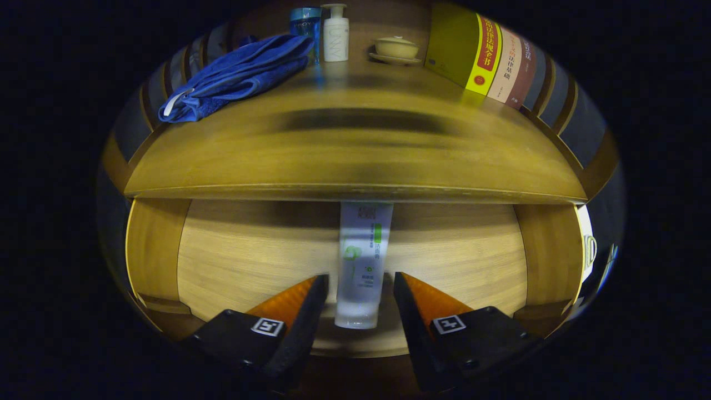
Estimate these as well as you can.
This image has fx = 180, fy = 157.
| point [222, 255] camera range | 16 centimetres |
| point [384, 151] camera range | 8 centimetres |
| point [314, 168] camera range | 7 centimetres |
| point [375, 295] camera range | 13 centimetres |
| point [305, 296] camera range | 11 centimetres |
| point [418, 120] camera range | 9 centimetres |
